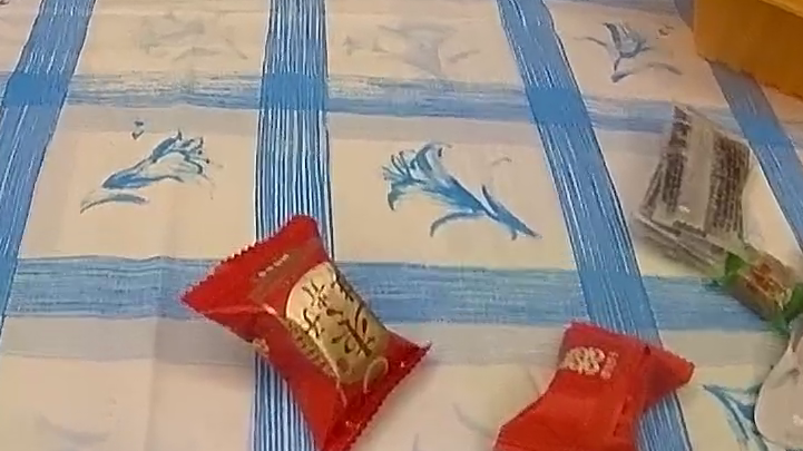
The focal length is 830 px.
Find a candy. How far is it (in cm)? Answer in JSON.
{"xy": [283, 292], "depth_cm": 24.7}
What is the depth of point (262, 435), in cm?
25.8
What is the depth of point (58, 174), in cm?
32.1
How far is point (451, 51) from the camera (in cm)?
38.4
